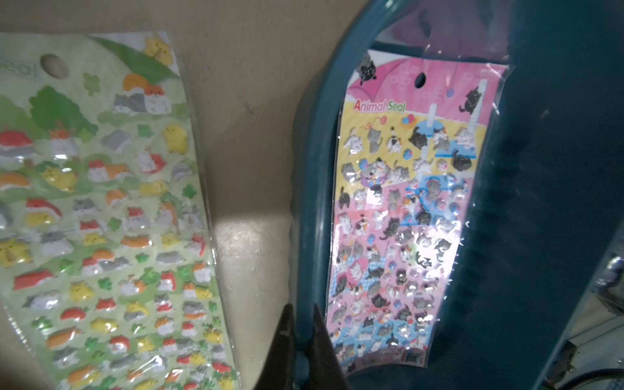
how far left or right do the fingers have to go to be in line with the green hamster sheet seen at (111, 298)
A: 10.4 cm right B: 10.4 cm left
B
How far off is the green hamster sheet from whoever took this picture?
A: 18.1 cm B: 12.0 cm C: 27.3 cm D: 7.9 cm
B
